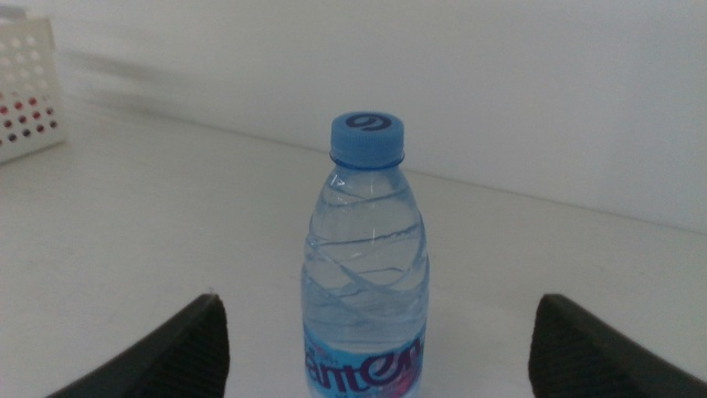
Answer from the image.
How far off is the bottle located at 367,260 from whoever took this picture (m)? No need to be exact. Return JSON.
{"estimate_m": 0.22}

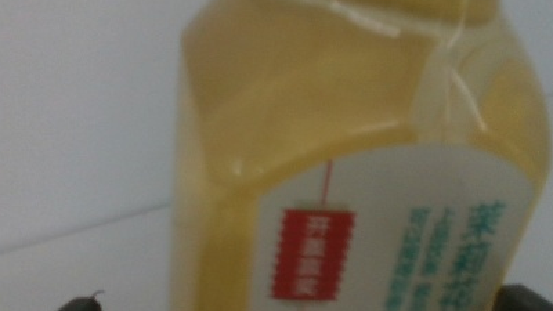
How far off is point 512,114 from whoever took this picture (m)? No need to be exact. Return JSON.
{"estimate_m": 0.41}

